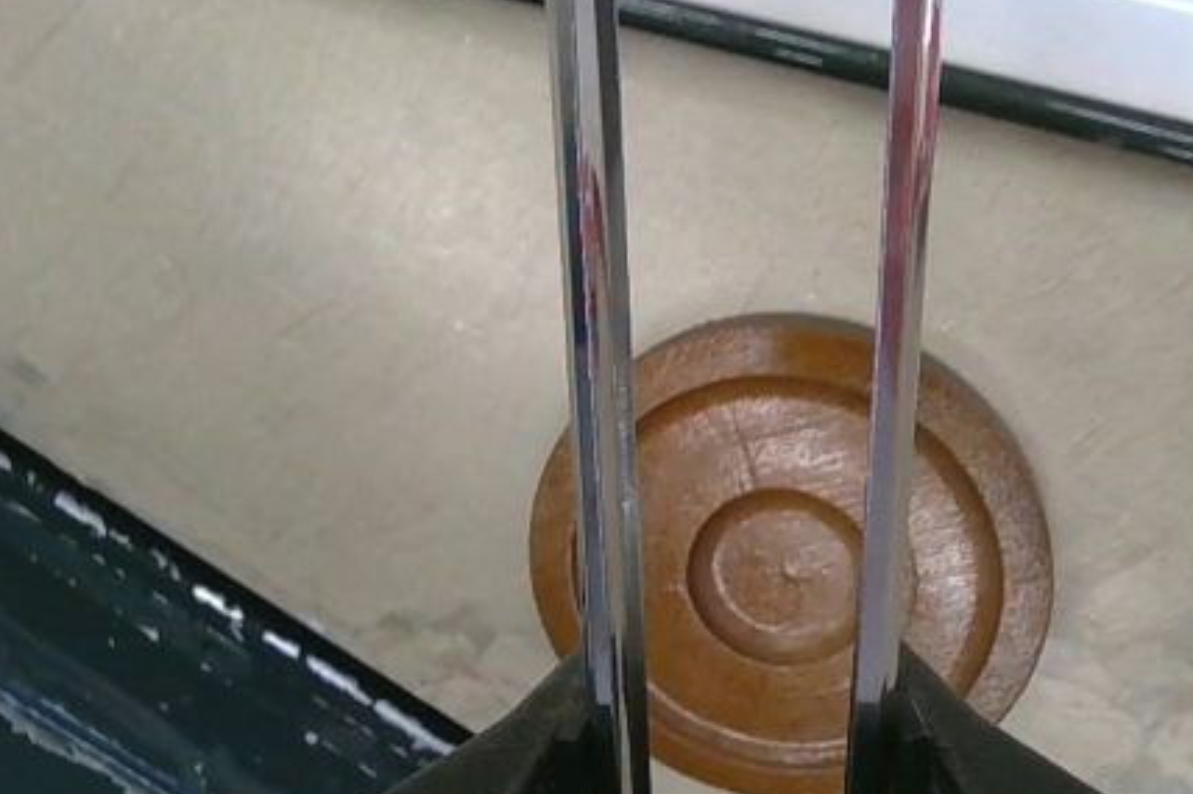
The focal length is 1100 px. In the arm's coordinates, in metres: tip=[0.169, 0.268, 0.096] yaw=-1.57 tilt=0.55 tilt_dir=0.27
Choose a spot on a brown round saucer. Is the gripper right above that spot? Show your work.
Brown round saucer: pixel (753, 402)
Going straight down, the gripper lands at: (808, 478)
Gap right in the image ≈ -0.011 m
Gap up in the image ≈ 0.016 m
Image right, in the arm's axes = (cos(yaw), sin(yaw)) = (cos(-1.57), sin(-1.57)) = (0.001, -1.000)
Image up, in the arm's axes = (-sin(yaw), cos(yaw)) = (1.000, 0.001)
Move = gap right * image right + gap up * image up = -0.011 * (0.001, -1.000) + 0.016 * (1.000, 0.001) = (0.016, 0.011) m
Target = tip + move = (0.169, 0.268) + (0.016, 0.011) = (0.185, 0.279) m
Length of the move = sqrt(0.016^2 + 0.011^2) = 0.019 m
Lined up (within 0.02 m)? 0.019 < 0.02, so yes
